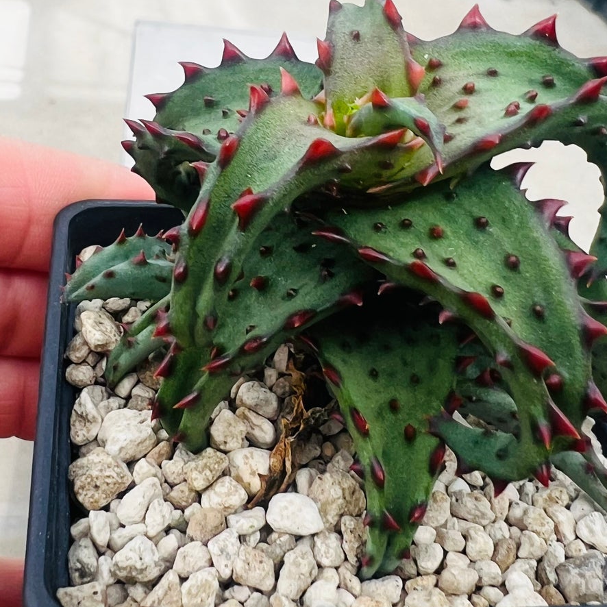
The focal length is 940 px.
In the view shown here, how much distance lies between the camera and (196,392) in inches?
21.3

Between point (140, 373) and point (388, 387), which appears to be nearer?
point (388, 387)

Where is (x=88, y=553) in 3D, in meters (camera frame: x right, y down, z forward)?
(-0.12, 0.14, 0.56)

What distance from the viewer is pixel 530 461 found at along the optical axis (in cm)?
48

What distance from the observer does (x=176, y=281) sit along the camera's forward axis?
45 centimetres

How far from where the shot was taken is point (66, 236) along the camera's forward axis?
0.73 m

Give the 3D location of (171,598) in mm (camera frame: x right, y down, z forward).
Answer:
(-74, 166, 554)

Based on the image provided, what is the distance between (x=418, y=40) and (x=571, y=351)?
221 millimetres

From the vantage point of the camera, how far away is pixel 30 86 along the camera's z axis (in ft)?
7.32

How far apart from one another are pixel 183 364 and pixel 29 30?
7.21 feet

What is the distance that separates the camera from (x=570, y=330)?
0.46 metres

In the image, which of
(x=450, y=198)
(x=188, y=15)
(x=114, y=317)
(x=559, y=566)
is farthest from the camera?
(x=188, y=15)

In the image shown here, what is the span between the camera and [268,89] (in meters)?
0.49

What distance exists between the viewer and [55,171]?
0.79 m

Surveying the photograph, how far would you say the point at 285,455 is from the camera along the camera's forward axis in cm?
61

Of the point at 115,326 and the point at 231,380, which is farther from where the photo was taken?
the point at 115,326

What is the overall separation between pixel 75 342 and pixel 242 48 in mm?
806

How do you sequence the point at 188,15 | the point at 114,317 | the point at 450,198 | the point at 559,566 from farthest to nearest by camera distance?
the point at 188,15 > the point at 114,317 > the point at 559,566 > the point at 450,198

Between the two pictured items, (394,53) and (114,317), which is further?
(114,317)

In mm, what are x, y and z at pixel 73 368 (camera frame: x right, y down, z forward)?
(-159, 44, 666)

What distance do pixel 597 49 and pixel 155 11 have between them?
136cm

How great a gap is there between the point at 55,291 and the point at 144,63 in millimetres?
727

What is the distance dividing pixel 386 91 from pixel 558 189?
170cm
